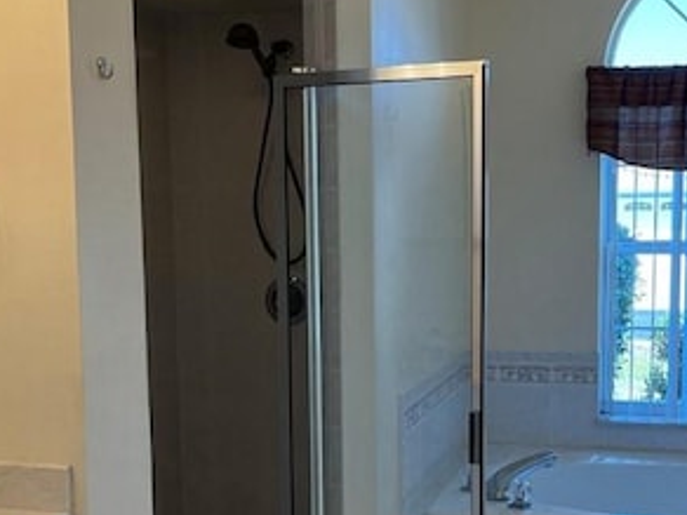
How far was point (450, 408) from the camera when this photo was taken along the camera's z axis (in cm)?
312

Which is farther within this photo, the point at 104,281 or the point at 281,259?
the point at 281,259

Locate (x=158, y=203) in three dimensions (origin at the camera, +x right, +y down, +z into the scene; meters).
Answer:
(-0.69, -0.20, 3.99)

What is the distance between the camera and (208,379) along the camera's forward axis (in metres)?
4.03

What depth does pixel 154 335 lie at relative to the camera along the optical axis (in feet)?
12.8

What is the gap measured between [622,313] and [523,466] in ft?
2.84

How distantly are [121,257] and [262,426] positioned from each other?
1.74 meters

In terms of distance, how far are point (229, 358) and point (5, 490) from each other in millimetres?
1727

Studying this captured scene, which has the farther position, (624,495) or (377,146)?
(624,495)

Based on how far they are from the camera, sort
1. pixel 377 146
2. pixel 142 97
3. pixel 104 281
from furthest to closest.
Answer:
pixel 142 97 > pixel 377 146 > pixel 104 281

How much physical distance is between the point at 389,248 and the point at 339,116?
40cm

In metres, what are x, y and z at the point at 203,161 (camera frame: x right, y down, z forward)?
(-0.53, -0.36, 4.00)

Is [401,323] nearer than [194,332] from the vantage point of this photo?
Yes

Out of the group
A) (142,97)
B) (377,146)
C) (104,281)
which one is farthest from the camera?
(142,97)

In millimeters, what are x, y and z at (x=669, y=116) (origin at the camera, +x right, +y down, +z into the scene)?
(1256, -540, 4027)

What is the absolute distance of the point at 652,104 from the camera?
4.05 m

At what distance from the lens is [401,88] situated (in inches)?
115

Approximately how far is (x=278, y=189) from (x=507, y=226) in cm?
149

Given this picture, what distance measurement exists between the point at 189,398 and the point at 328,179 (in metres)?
1.43

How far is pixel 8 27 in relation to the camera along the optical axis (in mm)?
2267

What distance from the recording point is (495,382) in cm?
434

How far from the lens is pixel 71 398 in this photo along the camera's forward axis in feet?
7.46

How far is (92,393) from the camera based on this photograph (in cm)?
229
